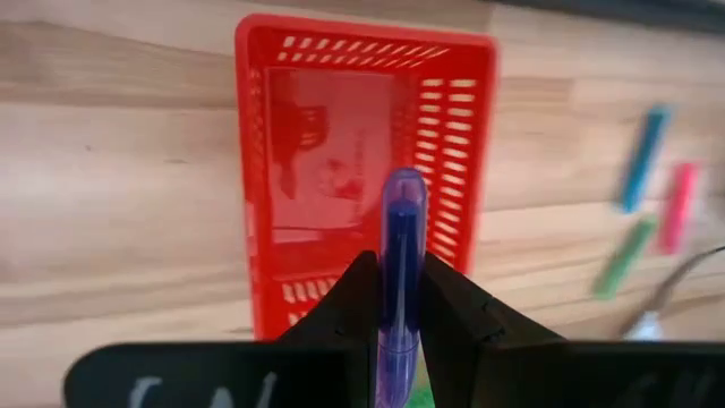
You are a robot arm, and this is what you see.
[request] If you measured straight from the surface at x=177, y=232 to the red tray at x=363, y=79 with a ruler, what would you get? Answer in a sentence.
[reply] distance from the surface at x=177, y=232 to the red tray at x=363, y=79 is roughly 13.1cm
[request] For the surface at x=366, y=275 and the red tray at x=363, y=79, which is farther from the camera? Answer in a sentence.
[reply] As for the surface at x=366, y=275 and the red tray at x=363, y=79, the farther away is the red tray at x=363, y=79.
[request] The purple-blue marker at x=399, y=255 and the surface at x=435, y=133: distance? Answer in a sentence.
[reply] Measured point to point, the purple-blue marker at x=399, y=255 and the surface at x=435, y=133 are 13.2cm apart.
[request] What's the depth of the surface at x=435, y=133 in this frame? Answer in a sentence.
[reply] As far as I can tell, the surface at x=435, y=133 is 20.4cm from the camera.
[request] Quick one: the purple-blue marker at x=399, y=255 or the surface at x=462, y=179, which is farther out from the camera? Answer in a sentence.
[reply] Checking the surface at x=462, y=179 against the purple-blue marker at x=399, y=255, the farther from the camera turns out to be the surface at x=462, y=179.
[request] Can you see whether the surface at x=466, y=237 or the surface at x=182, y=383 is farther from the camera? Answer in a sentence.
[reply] Seen from the camera, of the surface at x=466, y=237 and the surface at x=182, y=383 the further one is the surface at x=466, y=237.
